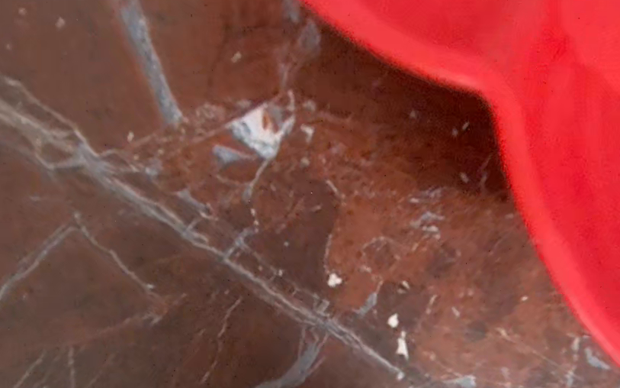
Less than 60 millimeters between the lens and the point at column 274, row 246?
No.
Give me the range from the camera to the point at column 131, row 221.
106 millimeters.
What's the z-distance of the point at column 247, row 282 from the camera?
107 millimeters.
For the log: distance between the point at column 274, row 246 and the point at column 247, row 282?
9 millimeters.
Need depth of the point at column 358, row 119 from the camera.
113 millimeters.
